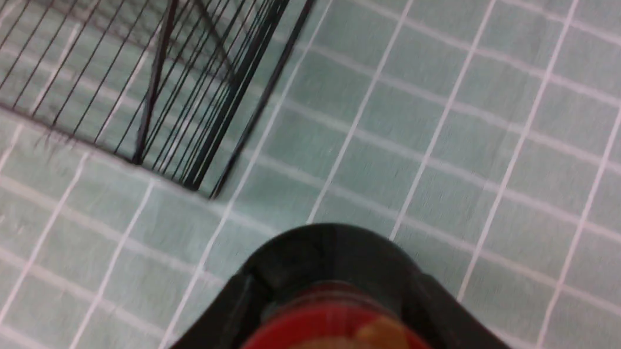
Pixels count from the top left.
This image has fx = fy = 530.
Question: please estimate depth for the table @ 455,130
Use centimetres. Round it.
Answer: 34 cm

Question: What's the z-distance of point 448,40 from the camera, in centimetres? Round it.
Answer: 36 cm

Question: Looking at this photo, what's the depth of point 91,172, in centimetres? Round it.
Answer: 34 cm

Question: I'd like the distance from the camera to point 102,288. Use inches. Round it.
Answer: 13 in

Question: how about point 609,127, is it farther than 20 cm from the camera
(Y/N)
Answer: Y

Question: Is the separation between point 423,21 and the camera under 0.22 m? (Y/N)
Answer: N

